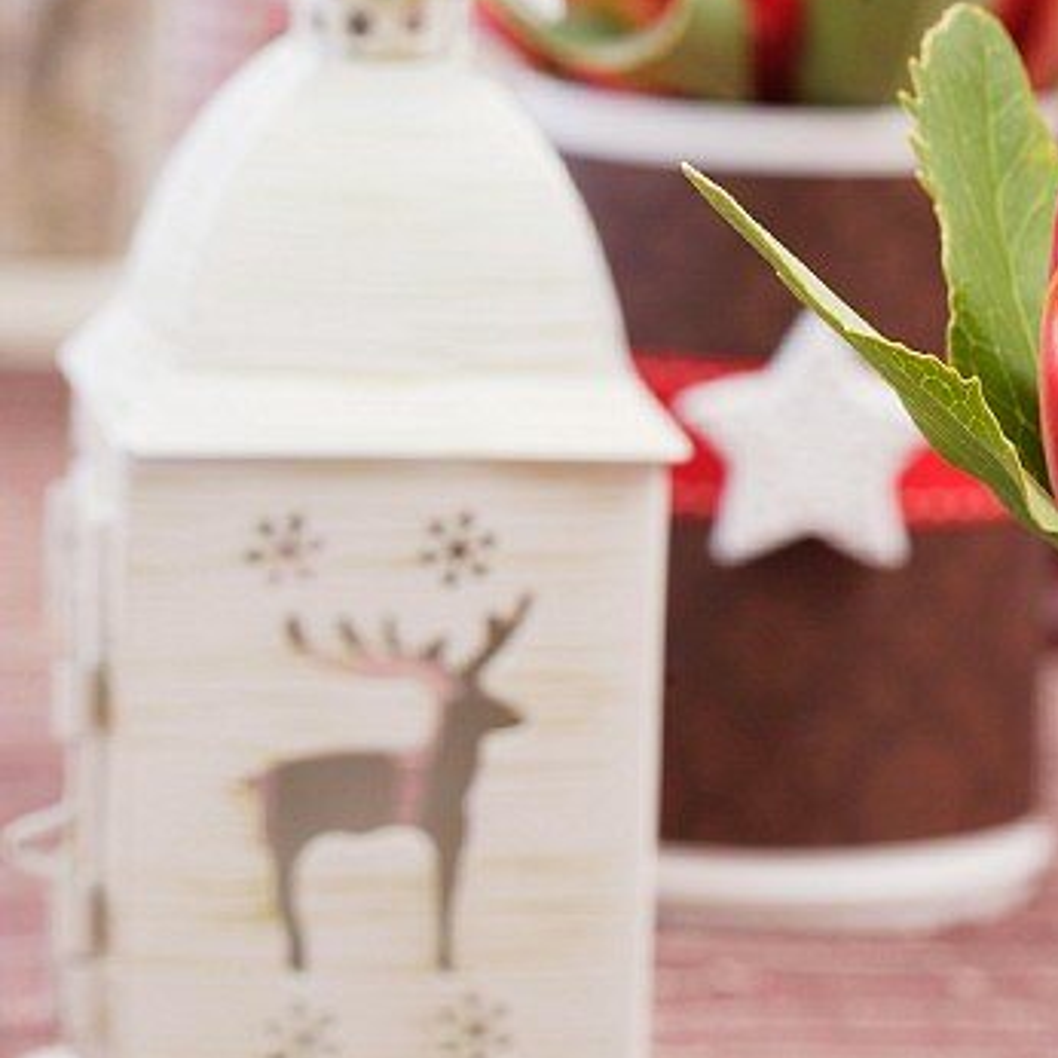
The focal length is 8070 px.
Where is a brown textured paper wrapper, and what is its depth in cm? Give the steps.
Location: (811, 619)
Opposite edges: (738, 175), (888, 842)
Apparent size = sqrt((888 - 738)^2 + (842 - 175)^2) = 684 px
Physical size ≈ 9.2 cm
Depth = focal length * physical size / apparent size = 8070 * 9.2 / 684 = 108.5 cm
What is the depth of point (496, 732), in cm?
93.3
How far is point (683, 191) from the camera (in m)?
1.074
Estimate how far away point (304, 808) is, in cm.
92.9
